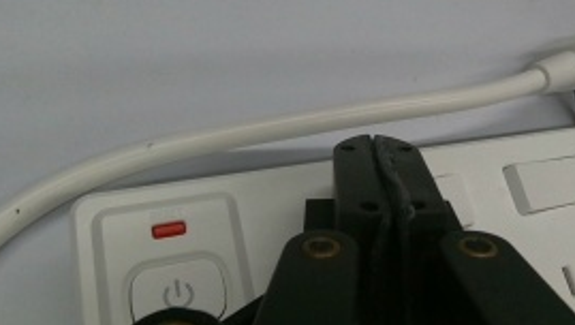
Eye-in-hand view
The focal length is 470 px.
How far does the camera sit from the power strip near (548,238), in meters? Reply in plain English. The power strip near (548,238) lies at roughly 0.114 m from the camera.
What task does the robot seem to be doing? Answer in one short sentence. The robot seems to be reaching towards a power strip, perhaps to press its power button.
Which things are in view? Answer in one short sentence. A white power strip with a red indicator and a power button, a white cable, a pale surface and a black gripper are in view.
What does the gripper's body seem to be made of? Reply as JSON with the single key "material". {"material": "plastic"}
